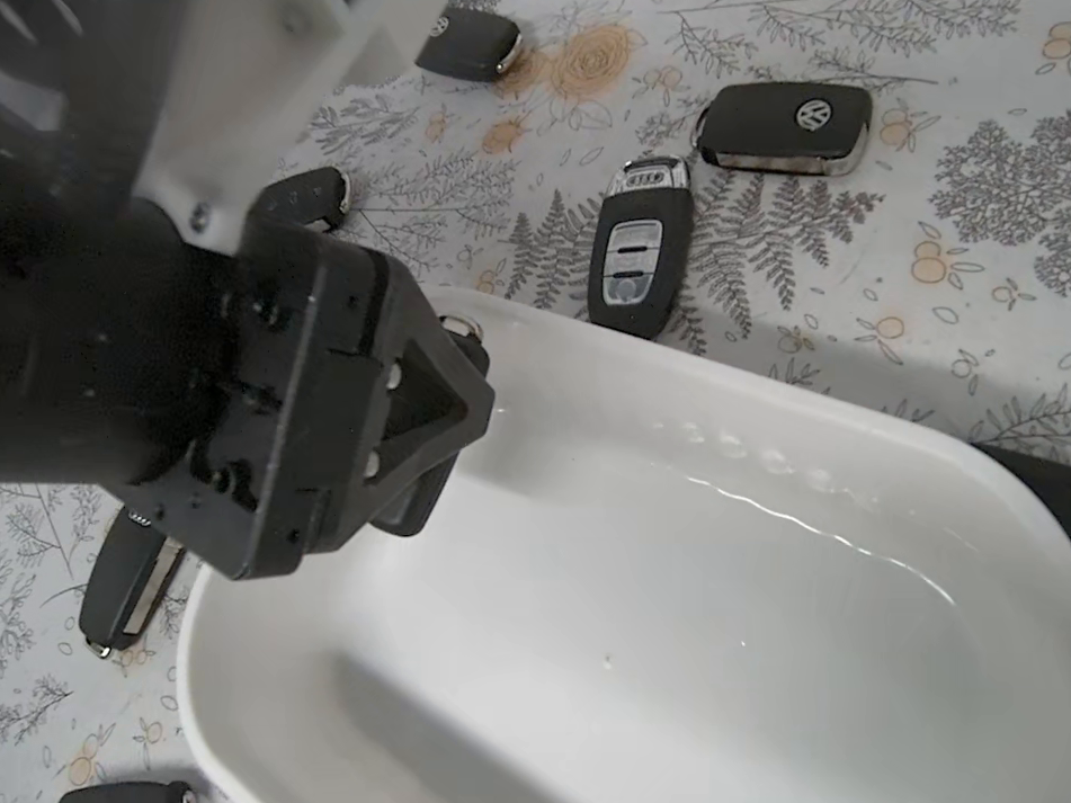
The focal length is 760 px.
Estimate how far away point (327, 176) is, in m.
0.40
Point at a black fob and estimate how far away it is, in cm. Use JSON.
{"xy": [771, 128], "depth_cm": 30.0}
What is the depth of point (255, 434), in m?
0.15
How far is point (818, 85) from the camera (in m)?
0.30
